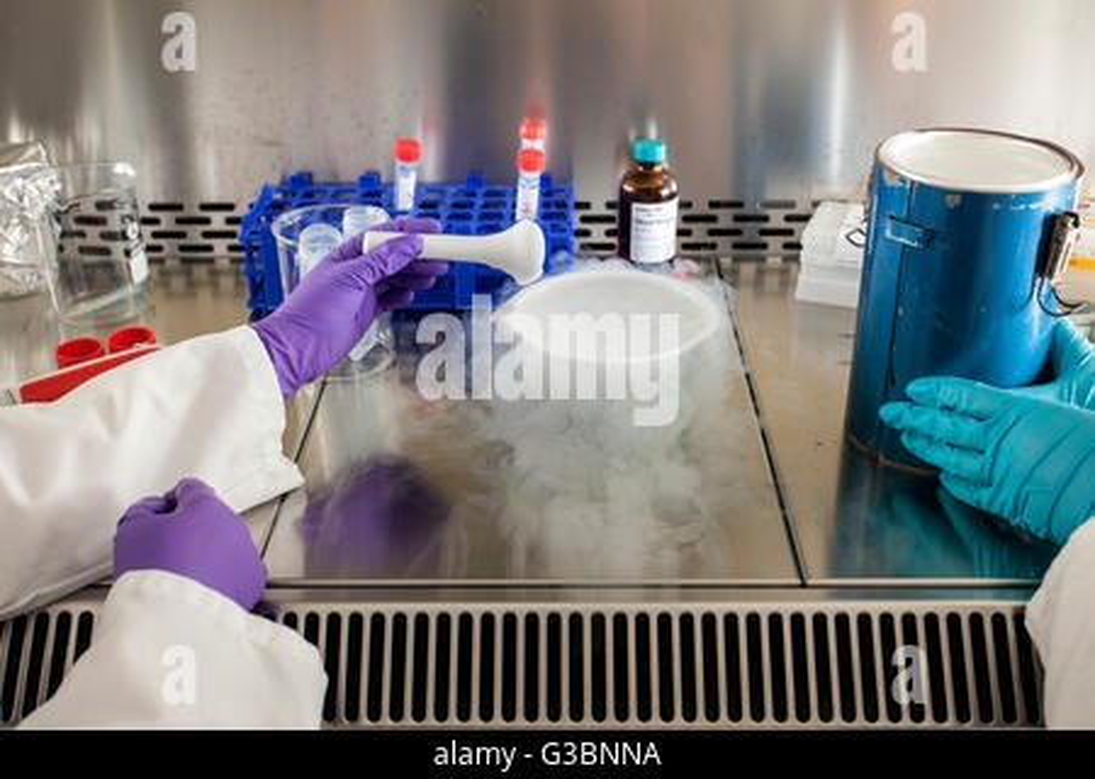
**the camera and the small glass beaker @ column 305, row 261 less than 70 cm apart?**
No.

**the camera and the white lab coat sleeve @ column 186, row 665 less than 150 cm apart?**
Yes.

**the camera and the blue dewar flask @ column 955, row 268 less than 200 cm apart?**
Yes.

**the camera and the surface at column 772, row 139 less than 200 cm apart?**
Yes.

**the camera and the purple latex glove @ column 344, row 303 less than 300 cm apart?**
Yes.

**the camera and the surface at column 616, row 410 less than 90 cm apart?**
No.

